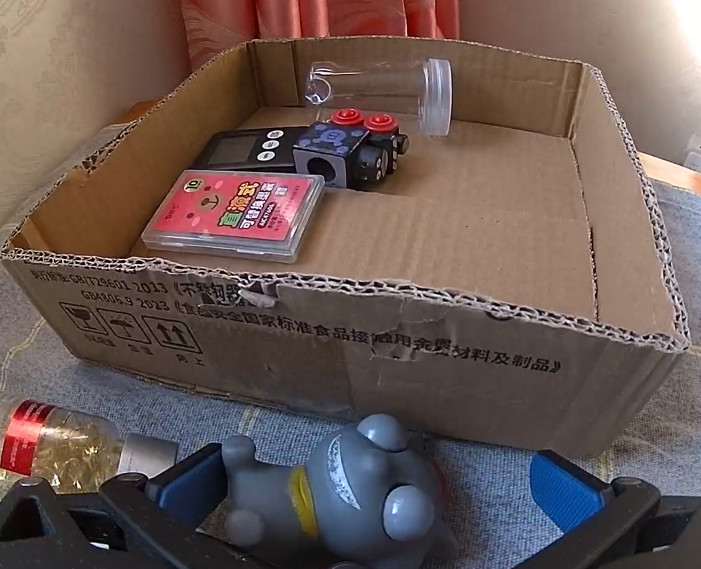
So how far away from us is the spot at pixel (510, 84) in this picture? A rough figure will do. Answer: Approximately 29 cm
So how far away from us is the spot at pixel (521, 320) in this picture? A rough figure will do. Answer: Approximately 11 cm
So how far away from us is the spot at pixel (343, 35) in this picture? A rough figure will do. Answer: Approximately 60 cm
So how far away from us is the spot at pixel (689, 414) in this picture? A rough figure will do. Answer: Approximately 16 cm
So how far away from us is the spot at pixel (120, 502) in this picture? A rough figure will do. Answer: Approximately 7 cm
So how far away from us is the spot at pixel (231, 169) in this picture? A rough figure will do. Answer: Approximately 27 cm
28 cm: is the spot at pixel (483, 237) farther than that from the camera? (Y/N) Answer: N
